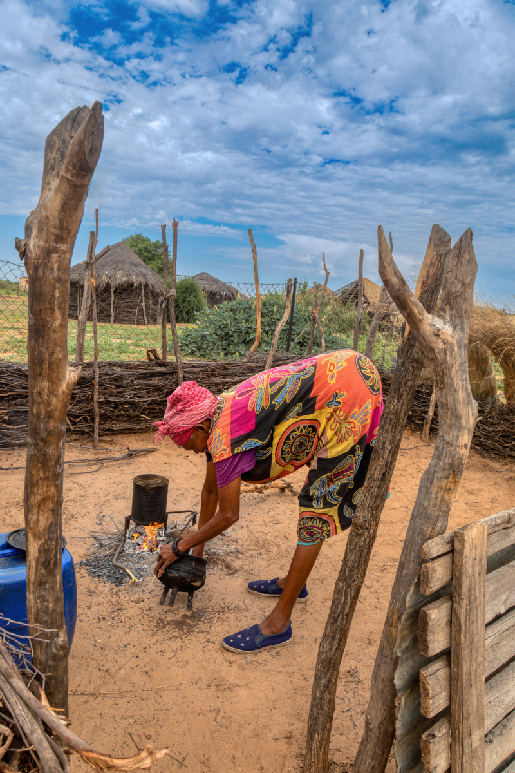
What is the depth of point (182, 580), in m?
2.60
